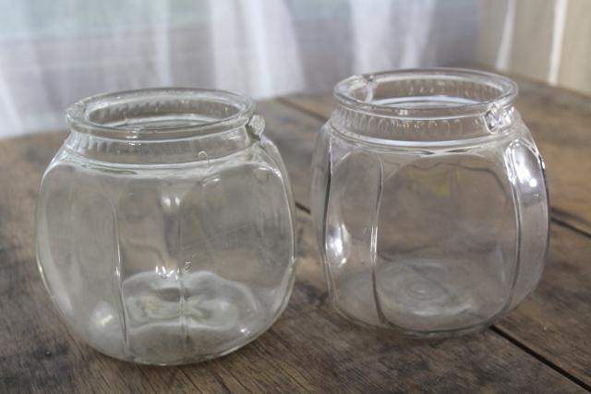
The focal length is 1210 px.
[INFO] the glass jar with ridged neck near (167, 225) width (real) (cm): 15.2
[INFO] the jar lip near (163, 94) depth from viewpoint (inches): 30.8
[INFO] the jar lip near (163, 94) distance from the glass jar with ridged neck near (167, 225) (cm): 11.2
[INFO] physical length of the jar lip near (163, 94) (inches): 4.4
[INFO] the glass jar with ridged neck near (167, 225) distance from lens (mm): 708
